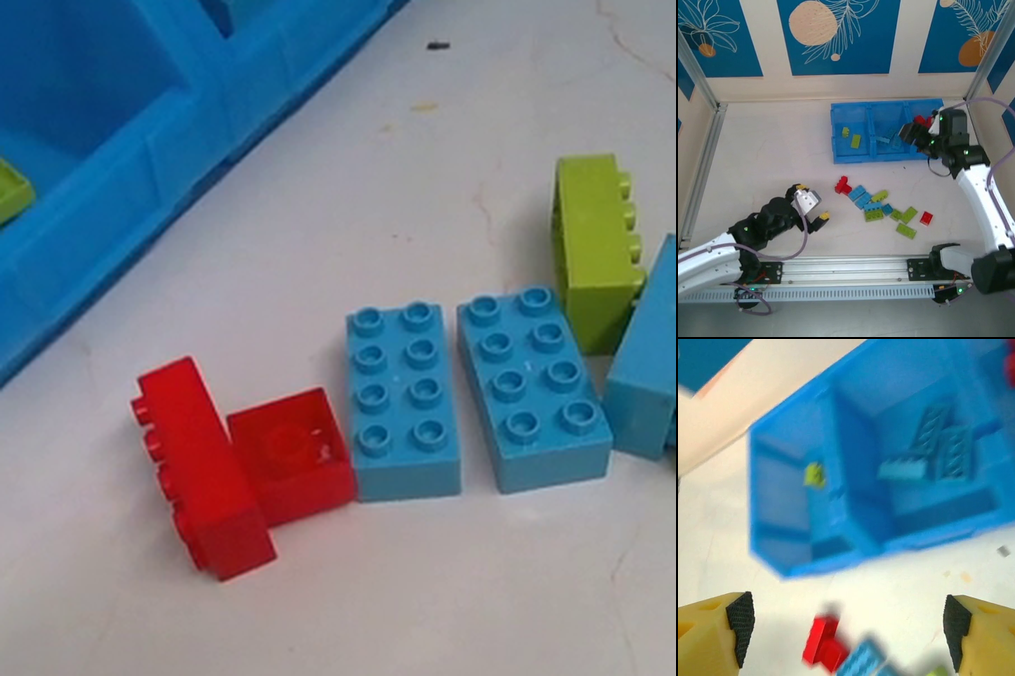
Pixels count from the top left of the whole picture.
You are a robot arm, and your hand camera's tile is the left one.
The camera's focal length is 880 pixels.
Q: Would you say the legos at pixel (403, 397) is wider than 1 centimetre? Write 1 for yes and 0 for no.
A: 1
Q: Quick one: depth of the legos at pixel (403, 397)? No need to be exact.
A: 0.27 metres
